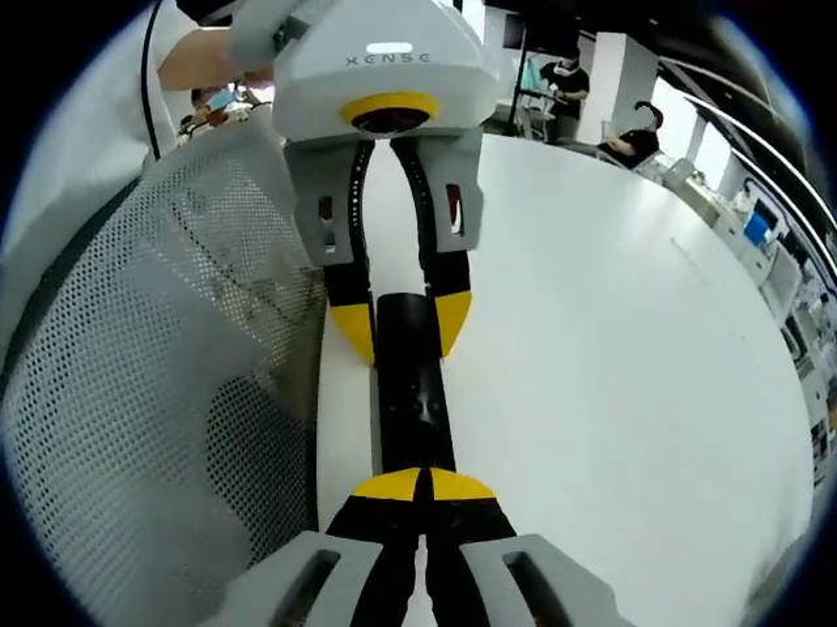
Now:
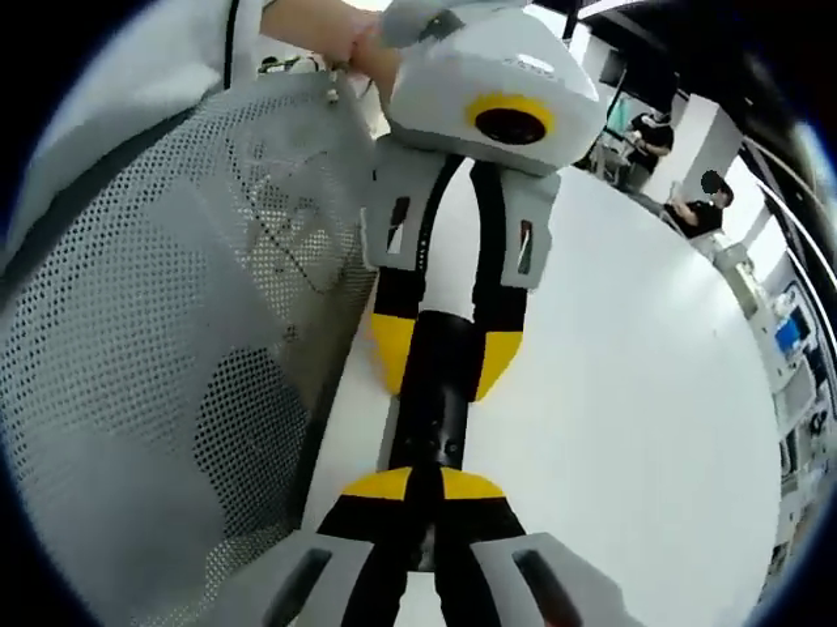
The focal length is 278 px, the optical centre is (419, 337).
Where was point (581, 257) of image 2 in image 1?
[520, 213]
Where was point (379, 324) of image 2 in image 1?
[338, 313]
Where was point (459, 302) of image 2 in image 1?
[410, 282]
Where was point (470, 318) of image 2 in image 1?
[422, 292]
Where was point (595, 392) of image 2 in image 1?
[565, 325]
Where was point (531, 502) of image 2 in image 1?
[532, 441]
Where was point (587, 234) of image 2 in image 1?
[522, 191]
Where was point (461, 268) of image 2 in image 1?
[405, 253]
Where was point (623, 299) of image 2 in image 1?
[571, 238]
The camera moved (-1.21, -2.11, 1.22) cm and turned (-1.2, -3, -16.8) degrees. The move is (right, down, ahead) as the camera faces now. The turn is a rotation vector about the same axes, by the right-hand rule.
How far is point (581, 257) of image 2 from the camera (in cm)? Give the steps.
Match in image 1: (520, 213)
Lens distortion: too large to triangulate
Estimated depth ≈ 28.0 cm
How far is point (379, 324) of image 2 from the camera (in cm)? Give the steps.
Match in image 1: (338, 313)
Lens distortion: small
Corrected for the turn = (338, 313) rotated by (1.2, 3, 16.8) degrees = (364, 287)
Disparity in y = 287 - 324 = -37 px
Pixels from centre = 287 - 337 = -50 px
Depth = (focal length × move down - pixels from centre × move ahead) / disparity = (278 × (-2.11) - (-50) × 1.22) / (-37) = (-586.58 - (-61)) / (-37) = -525.58 / (-37) = 14.2 cm
